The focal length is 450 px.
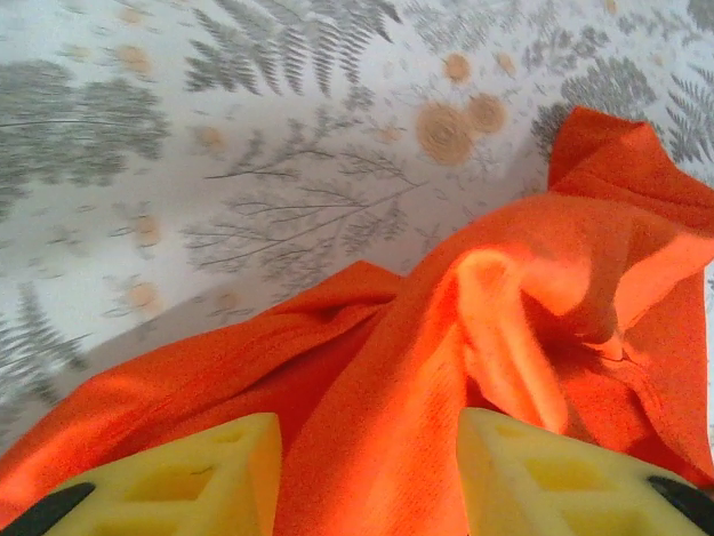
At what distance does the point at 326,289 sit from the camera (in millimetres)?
233

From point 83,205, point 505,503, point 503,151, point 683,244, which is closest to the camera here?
point 505,503

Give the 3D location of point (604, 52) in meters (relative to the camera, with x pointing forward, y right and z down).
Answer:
(0.375, 0.212, -0.185)

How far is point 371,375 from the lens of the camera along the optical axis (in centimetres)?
15.0

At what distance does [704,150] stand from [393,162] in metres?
0.31

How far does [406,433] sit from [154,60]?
23.7 cm

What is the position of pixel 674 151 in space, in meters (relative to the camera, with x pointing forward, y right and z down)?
(0.381, 0.277, -0.102)

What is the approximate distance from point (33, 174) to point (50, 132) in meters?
0.02

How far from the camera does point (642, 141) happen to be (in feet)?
1.00

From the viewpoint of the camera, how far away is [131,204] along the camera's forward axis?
0.23 m

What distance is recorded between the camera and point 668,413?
11.98 inches

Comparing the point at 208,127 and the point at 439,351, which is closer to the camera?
the point at 439,351

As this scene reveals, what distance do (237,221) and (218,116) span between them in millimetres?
63

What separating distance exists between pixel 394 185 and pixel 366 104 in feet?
0.18

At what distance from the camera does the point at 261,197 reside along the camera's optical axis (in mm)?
253

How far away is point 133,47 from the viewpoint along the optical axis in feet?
0.80

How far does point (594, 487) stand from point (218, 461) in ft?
0.19

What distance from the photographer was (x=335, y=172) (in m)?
0.27

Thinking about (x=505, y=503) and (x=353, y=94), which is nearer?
(x=505, y=503)

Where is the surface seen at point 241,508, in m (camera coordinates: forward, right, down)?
(0.069, -0.018, 0.037)

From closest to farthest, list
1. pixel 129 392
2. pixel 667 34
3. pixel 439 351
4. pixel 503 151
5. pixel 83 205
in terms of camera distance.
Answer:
pixel 439 351 → pixel 129 392 → pixel 83 205 → pixel 503 151 → pixel 667 34

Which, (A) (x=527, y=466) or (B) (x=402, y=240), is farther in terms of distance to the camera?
(B) (x=402, y=240)

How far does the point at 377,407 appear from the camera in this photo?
0.481 feet
